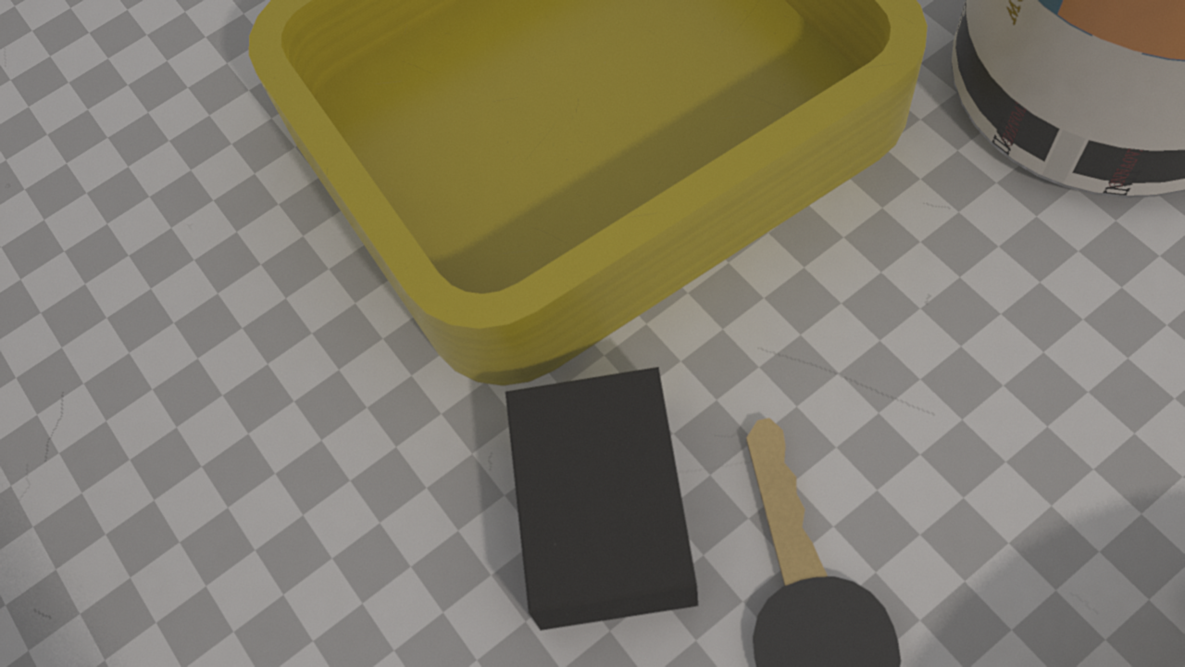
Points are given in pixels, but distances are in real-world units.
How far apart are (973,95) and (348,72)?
140 millimetres

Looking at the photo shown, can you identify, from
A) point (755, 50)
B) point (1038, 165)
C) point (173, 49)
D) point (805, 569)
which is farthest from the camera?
point (173, 49)

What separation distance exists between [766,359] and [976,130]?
72 mm

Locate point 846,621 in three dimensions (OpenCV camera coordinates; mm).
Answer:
(44, 50, 195)

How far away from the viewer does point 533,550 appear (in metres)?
0.193

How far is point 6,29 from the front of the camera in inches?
11.12

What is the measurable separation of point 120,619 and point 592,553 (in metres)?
0.093

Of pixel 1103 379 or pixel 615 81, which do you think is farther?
pixel 615 81

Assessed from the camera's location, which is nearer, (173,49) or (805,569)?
(805,569)

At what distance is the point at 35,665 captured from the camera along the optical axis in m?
0.209

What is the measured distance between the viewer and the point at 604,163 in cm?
24.3

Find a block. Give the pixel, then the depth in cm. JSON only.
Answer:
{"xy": [599, 500], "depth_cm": 19.6}

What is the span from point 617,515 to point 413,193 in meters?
0.091

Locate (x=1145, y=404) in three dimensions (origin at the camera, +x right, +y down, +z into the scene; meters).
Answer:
(0.104, 0.013, 0.210)

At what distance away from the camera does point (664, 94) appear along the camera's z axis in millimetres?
250

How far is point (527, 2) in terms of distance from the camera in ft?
0.871

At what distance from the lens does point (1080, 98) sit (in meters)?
0.206

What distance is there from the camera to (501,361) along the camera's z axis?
0.215 meters
